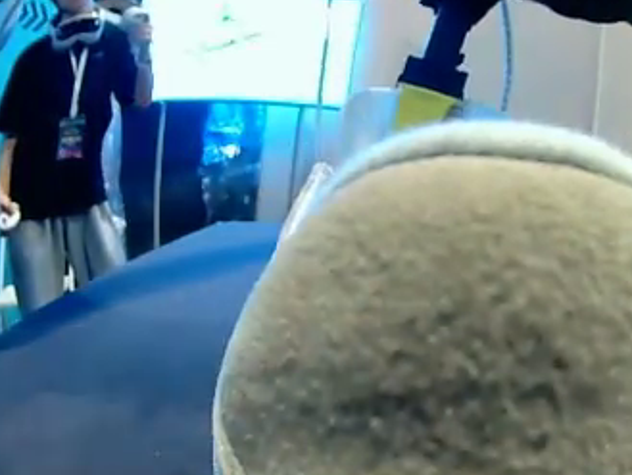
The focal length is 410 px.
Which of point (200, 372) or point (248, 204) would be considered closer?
point (200, 372)

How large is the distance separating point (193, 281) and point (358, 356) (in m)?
0.41

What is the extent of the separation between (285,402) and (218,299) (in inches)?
13.49

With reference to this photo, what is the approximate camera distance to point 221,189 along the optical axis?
2.17m

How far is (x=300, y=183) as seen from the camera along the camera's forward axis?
6.381 ft

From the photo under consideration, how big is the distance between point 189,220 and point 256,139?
553 mm

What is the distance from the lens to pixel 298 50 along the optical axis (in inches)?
68.33

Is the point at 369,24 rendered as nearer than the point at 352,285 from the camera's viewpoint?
No

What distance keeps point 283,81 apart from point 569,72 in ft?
4.21

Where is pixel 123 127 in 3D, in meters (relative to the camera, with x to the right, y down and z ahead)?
(-1.150, -0.675, 2.138)

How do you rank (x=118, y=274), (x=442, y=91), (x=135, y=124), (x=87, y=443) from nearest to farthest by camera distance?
(x=87, y=443), (x=442, y=91), (x=118, y=274), (x=135, y=124)

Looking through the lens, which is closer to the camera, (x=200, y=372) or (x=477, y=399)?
(x=477, y=399)

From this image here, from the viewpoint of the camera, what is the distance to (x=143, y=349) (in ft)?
0.86

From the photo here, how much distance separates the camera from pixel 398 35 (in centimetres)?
180.1

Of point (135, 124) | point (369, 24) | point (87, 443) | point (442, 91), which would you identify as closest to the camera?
point (87, 443)

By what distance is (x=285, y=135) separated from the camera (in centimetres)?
197.5

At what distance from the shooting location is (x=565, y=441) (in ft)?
0.10

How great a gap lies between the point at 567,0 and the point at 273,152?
1.95 meters

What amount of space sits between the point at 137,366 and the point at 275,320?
23.2cm

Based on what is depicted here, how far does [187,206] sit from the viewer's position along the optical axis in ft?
7.07

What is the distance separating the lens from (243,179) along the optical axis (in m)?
2.18

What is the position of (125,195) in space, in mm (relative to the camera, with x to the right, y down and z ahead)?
(-1126, -292, 2196)

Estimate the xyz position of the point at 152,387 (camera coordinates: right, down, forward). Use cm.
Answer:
(-10.1, 8.0, 21.5)
